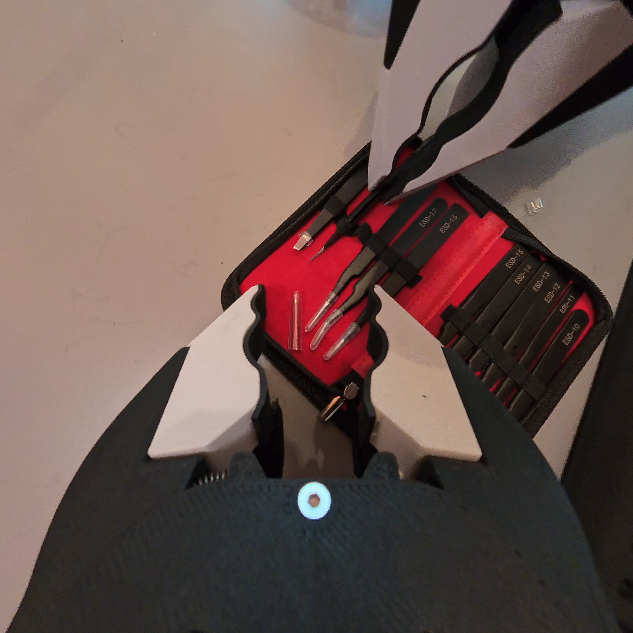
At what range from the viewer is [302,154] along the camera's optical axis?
174 millimetres

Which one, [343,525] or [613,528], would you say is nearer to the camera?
[343,525]

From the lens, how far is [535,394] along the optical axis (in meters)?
0.15

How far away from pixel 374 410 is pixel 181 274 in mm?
135

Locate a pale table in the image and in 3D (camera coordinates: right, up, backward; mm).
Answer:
(120, 171), at (-119, 88, -161)

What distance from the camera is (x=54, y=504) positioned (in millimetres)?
130

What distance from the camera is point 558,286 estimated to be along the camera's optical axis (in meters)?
0.16

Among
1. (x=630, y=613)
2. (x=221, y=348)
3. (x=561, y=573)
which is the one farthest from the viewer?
(x=630, y=613)

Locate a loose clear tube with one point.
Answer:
[294,320]

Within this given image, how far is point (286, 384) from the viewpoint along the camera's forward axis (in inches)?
5.83

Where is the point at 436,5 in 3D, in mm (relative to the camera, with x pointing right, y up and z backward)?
(37, 97, -83)

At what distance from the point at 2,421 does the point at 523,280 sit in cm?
29.5

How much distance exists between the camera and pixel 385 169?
136 mm

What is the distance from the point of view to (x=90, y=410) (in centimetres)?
13.8

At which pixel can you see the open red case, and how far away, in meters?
(284, 274), 0.154 meters

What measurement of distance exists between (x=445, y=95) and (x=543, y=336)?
0.18 metres

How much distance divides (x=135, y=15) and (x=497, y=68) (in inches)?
9.24

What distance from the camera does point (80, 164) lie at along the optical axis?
16.0 cm

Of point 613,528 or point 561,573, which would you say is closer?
point 561,573

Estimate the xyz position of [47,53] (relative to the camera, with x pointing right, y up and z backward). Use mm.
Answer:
(-172, 168, -170)
